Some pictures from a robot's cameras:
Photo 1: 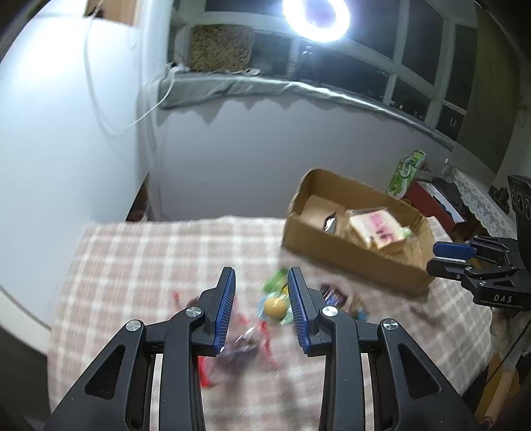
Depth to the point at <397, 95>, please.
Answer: Approx. 1.234 metres.
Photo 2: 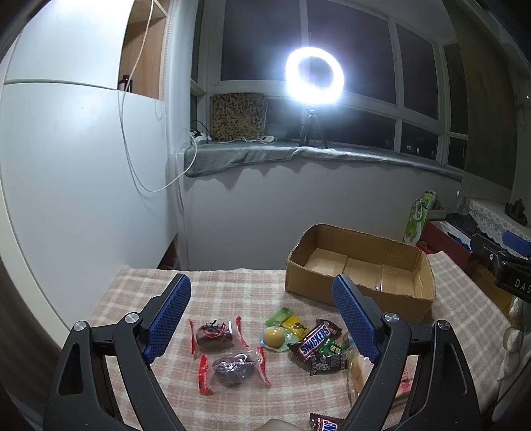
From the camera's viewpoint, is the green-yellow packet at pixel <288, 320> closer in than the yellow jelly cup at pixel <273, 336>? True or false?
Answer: False.
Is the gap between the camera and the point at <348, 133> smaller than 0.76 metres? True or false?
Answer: False.
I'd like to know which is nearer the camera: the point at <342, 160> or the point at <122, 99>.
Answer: The point at <122, 99>.
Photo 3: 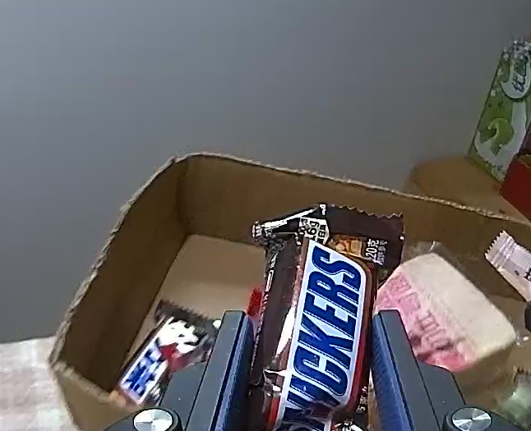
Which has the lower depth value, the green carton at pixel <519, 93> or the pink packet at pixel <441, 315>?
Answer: The pink packet.
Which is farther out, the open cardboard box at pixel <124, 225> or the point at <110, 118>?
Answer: The point at <110, 118>.
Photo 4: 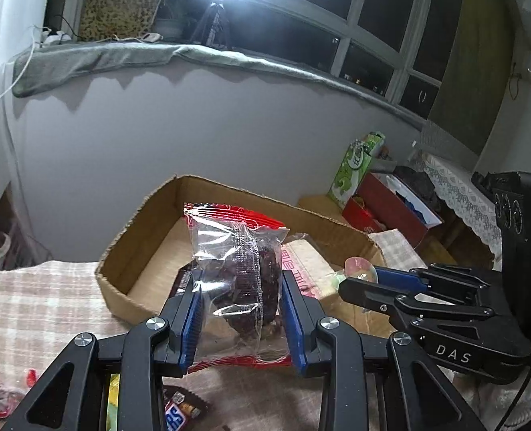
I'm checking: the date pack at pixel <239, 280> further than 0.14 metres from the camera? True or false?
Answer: False.
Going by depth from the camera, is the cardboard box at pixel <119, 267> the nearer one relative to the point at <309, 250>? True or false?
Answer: True.
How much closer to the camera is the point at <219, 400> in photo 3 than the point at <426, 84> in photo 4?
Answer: 1.469 metres.
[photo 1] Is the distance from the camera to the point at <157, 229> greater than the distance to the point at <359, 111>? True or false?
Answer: False.
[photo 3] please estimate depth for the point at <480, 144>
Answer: Approx. 0.916 metres.
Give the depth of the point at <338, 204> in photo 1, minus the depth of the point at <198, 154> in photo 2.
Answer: -0.283 metres.
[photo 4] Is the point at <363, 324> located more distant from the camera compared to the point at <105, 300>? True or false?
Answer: True.
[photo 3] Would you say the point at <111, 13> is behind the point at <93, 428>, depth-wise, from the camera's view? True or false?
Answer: True.
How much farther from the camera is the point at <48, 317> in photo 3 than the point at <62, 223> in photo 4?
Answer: 0.245 metres.
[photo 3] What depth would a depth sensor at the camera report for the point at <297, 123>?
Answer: Approx. 0.746 metres.
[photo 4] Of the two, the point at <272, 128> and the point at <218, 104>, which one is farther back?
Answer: The point at <272, 128>.
